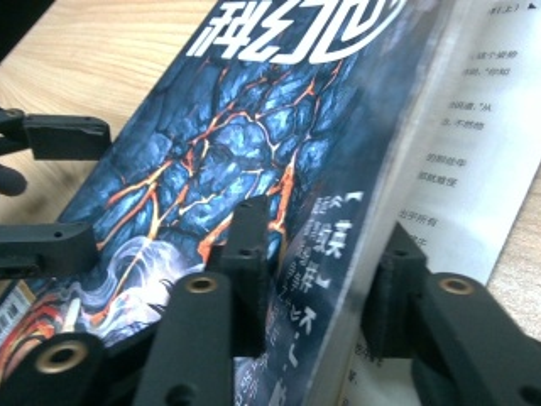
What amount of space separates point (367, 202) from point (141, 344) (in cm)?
5.4

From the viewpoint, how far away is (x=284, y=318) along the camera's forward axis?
0.269ft

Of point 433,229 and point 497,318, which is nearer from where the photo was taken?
point 497,318

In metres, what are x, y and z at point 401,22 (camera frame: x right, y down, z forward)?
(0.038, -0.052, 0.105)

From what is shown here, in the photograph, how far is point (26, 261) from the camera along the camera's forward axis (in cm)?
13.5

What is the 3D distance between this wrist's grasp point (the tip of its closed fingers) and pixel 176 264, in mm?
44

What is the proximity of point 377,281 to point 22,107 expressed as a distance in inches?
14.33

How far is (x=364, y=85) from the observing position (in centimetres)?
10.3

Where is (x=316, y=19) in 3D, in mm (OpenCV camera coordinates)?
(20, -78, 155)

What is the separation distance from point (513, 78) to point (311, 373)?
11.0cm

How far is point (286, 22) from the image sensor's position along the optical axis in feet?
0.551

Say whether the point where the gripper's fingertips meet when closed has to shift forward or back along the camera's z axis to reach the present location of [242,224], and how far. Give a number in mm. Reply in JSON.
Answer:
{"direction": "back", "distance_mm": 25}

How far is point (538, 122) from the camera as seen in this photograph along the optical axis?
10.5 centimetres

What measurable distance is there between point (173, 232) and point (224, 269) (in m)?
0.073

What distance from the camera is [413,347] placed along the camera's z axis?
2.82 inches

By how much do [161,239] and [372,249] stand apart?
9.2 cm

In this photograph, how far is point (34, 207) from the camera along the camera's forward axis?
0.238 m

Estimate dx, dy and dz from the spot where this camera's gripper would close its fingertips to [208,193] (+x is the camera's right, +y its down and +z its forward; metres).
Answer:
(-0.034, -0.012, 0.029)

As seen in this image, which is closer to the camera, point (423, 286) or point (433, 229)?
point (423, 286)

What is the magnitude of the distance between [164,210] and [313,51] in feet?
0.282

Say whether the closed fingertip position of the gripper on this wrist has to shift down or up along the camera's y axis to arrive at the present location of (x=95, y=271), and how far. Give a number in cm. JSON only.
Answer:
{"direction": "down", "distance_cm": 2.0}

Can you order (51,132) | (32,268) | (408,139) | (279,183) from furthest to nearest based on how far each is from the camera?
1. (51,132)
2. (32,268)
3. (279,183)
4. (408,139)

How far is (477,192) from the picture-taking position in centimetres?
10.5

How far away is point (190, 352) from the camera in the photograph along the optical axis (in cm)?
5.4

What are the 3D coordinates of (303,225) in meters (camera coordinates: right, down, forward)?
(0.008, 0.006, 0.092)

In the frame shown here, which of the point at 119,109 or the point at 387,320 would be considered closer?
the point at 387,320

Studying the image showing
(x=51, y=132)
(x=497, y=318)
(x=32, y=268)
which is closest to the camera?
(x=497, y=318)
